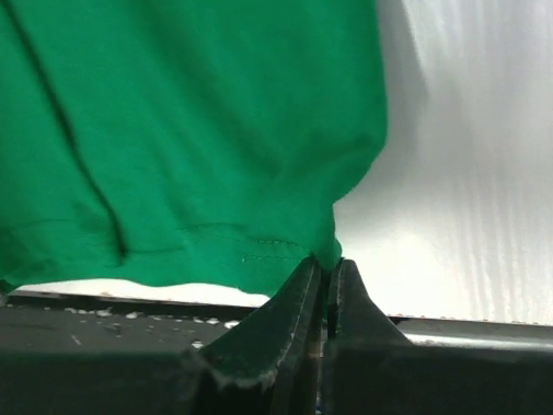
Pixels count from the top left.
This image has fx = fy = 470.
(1) Which is closer: pixel (300, 301), pixel (460, 149)? Tell me briefly.
Solution: Pixel (300, 301).
(2) Q: distance between pixel (460, 149) and pixel (442, 44) (inches)? Answer in a sentence.
Solution: I'd say 1.3 inches.
(3) how much further is pixel (447, 294) than pixel (249, 56) from the cam
I need it in inches. Tell me briefly.
Solution: Close to 1.0 inches.
(4) What depth would a depth sensor at the camera report for pixel (128, 37) (inches)? Tell me briefly.
Solution: Close to 6.7 inches.
(5) what is distance of pixel (442, 44) to the camera
I need it in inches. Tell me briefly.
Solution: Estimated at 5.1 inches.
(6) Give the depth of pixel (448, 145) relative to the camera. I need it in inches. Answer in a sentence.
Solution: It's roughly 5.8 inches from the lens.
(7) From pixel (249, 56), how far is pixel (300, 301) (inches)? Answer in a sentence.
Solution: They're about 3.4 inches apart.
